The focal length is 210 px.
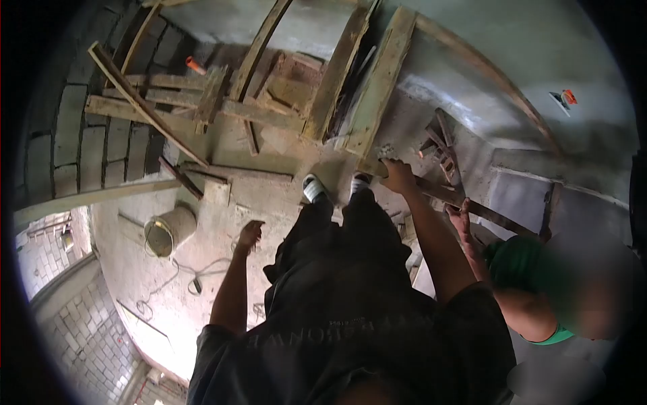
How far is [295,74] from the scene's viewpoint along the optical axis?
1112 mm

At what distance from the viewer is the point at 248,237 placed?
568 millimetres

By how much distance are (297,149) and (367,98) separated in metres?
0.805

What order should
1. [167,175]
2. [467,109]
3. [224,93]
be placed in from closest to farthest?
[224,93] < [467,109] < [167,175]

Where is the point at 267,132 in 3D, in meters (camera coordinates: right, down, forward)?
(-0.396, -0.450, 1.229)

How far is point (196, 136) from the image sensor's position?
1145 millimetres

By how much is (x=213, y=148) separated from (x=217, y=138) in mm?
72

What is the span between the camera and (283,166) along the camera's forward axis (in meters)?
1.281

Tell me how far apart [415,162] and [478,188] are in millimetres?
618

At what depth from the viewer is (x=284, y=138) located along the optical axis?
1243mm

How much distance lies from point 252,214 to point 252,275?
0.486 m

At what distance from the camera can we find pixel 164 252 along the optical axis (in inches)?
41.08

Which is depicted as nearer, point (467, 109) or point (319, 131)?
point (319, 131)

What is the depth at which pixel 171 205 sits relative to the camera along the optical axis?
130.6cm

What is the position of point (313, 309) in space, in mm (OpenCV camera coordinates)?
(-25, 160, 282)

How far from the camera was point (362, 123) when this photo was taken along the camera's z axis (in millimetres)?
539

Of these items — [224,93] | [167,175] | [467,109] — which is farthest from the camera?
[167,175]

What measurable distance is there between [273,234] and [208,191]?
1.838 ft

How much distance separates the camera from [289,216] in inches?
54.05

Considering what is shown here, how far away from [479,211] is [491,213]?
0.085 m

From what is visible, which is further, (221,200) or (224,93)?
(221,200)

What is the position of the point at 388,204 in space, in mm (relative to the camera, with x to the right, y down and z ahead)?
(395, 12, 1376)
